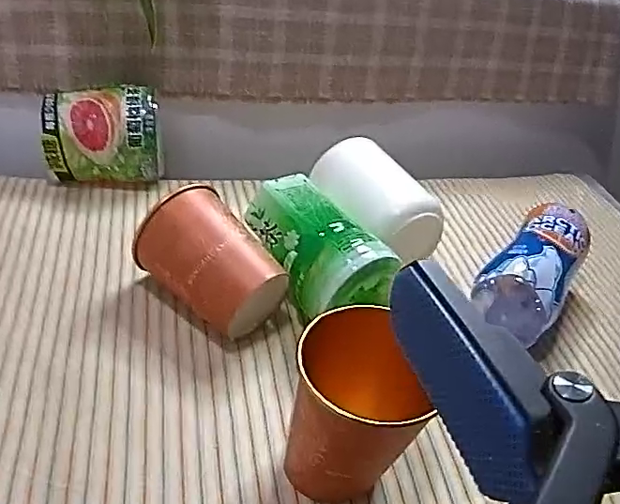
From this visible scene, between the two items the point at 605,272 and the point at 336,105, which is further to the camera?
the point at 336,105

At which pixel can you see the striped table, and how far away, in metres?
(53, 443), 0.268 metres

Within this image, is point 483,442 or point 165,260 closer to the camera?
point 483,442

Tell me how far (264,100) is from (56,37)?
7.80 inches

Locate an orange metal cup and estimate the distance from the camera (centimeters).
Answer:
(349, 424), 22.9 centimeters

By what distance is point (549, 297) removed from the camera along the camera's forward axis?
355 millimetres

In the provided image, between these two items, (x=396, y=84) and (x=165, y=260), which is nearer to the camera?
(x=165, y=260)

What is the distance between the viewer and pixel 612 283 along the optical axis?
0.470 meters

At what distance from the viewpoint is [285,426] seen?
313 millimetres

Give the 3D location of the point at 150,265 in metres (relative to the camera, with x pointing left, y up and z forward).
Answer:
(0.099, -0.009, 0.355)

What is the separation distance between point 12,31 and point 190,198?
0.774ft

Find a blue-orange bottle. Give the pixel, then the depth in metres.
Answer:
[536, 269], 0.360 metres

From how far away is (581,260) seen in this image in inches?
16.52

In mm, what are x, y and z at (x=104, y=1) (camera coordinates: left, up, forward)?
(167, 206, 422)

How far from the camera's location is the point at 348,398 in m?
0.301

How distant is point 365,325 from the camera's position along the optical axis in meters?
0.280

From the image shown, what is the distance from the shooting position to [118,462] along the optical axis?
10.63 inches

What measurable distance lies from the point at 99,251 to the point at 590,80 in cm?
57.6

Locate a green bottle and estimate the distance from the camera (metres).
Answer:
(321, 255), 0.354 metres

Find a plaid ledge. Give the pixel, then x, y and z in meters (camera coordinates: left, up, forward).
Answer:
(194, 30), at (0.096, 0.189, 0.461)

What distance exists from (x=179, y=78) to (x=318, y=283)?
0.249 meters

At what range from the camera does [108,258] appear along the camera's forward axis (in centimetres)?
39.3

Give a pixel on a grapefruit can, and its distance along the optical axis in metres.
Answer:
[102,135], 0.426 metres
